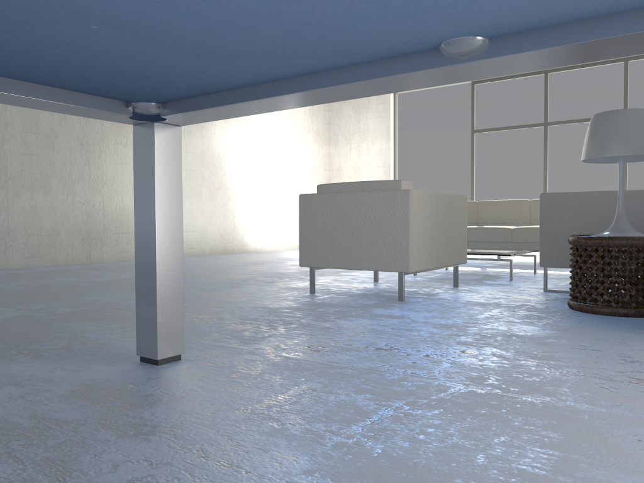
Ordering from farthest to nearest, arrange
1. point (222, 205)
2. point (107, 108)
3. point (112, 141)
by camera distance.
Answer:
point (222, 205) → point (112, 141) → point (107, 108)

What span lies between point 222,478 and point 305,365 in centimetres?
74

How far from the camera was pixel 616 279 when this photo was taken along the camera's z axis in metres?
2.47

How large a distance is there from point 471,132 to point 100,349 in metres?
7.24

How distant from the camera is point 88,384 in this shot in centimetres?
146

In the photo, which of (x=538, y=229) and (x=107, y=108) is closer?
(x=107, y=108)

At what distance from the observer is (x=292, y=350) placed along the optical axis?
1.84m

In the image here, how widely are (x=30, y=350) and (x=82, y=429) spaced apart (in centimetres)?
86

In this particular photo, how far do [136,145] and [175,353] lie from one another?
636 mm

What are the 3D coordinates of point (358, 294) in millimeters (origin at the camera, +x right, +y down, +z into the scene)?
(213, 310, 3288)

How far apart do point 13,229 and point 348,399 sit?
4.99 m

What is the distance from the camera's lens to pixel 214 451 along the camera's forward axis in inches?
40.5

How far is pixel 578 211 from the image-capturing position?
125 inches

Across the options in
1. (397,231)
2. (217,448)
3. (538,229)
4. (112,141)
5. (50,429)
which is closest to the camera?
(217,448)

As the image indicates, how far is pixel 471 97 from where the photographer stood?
8176 mm

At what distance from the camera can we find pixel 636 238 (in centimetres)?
242

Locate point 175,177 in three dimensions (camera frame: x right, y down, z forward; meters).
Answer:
(-0.44, -0.19, 1.68)

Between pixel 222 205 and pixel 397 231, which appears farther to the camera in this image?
pixel 222 205

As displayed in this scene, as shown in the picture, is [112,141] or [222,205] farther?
[222,205]

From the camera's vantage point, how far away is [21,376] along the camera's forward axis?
1544 millimetres

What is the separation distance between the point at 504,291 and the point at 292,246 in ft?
18.4

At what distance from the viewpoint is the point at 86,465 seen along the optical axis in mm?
973

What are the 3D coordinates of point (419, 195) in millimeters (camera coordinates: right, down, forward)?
(525, -248, 2991)
